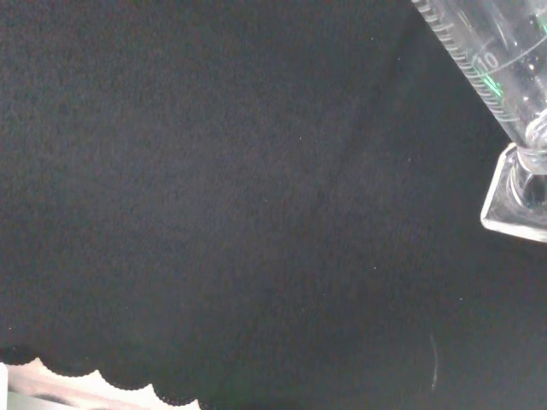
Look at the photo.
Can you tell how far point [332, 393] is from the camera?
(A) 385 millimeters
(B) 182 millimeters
(A)

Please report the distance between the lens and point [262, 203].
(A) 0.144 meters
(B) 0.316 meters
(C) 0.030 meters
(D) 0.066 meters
(B)

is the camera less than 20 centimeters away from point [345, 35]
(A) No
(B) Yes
(A)

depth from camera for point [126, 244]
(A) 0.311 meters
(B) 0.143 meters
(A)

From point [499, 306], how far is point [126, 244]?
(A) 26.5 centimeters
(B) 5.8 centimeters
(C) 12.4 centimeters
(A)

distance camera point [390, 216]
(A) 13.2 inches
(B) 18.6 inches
(A)

